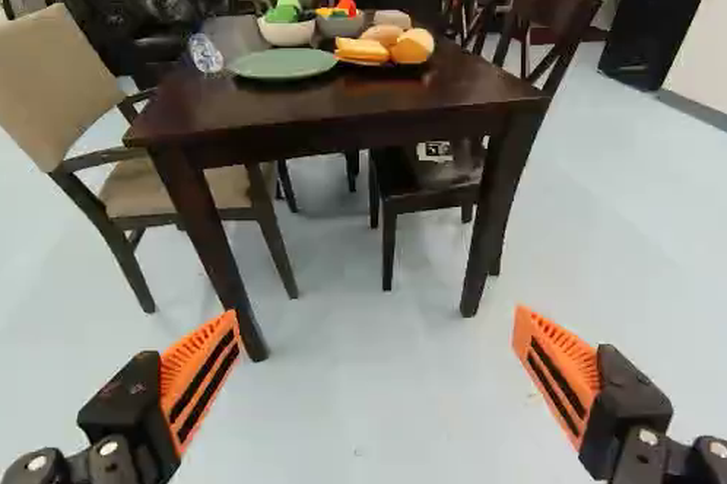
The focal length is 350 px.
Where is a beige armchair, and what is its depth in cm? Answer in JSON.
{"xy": [32, 69], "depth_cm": 77.3}
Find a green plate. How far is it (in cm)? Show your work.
Pixel: (278, 63)
Opposite edges: (229, 64), (335, 64)
Apparent size = 335 − 229 = 106 px
Physical size ≈ 25.7 cm
Distance from the camera = focal length × physical size ÷ apparent size = 350 × 25.7 ÷ 106 = 84.9 cm
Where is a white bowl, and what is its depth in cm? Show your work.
Pixel: (278, 34)
Opposite edges: (259, 30), (312, 33)
Apparent size = √((312 − 259)² + (33 − 30)²) = 53 px
Physical size ≈ 14.4 cm
Distance from the camera = focal length × physical size ÷ apparent size = 350 × 14.4 ÷ 53 = 95.1 cm
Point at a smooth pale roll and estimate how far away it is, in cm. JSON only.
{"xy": [415, 47], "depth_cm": 80.2}
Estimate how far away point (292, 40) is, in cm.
98.5
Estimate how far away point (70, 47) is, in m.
0.908
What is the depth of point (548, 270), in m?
1.322
